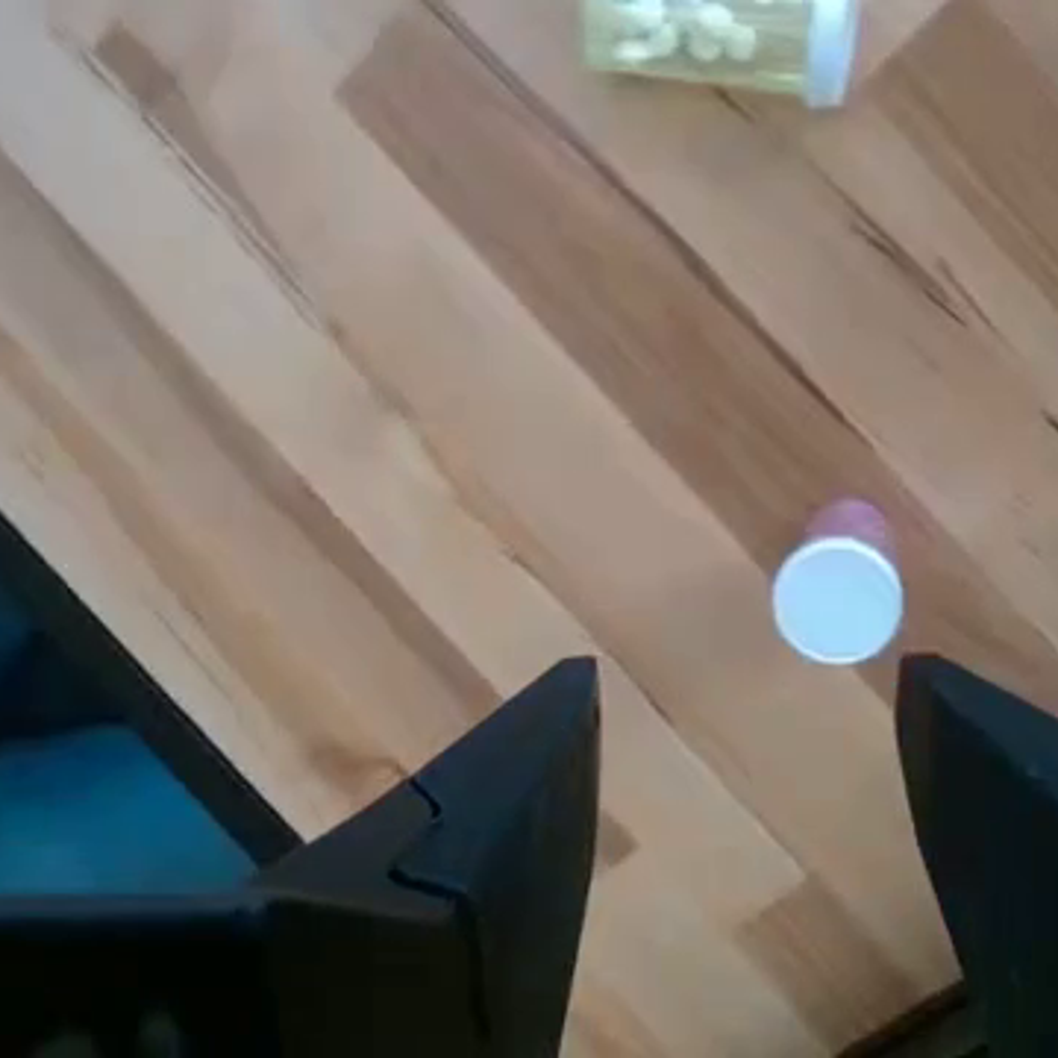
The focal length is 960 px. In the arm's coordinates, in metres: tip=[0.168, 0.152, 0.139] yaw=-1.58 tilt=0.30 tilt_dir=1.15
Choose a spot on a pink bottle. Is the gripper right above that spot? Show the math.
Pink bottle: pixel (836, 598)
Spot straight below the gripper: (871, 466)
Gap right in the picture ≈ -0.002 m
Gap up in the picture ≈ -0.018 m
Picture right, in the arm's axes = (cos(yaw), sin(yaw)) = (cos(-1.58), sin(-1.58)) = (-0.009, -1.000)
Picture up, in the arm's axes = (-sin(yaw), cos(yaw)) = (1.000, -0.009)
Move = gap right * picture right + gap up * picture up = -0.002 * (-0.009, -1.000) + (-0.018) * (1.000, -0.009) = (-0.018, 0.002) m
New position = tip + move = (0.168, 0.152) + (-0.018, 0.002) = (0.150, 0.154) m
Length of the move = sqrt((-0.018)^2 + 0.002^2) = 0.018 m
Lined up (within 0.02 m)? 0.018 < 0.02, so yes
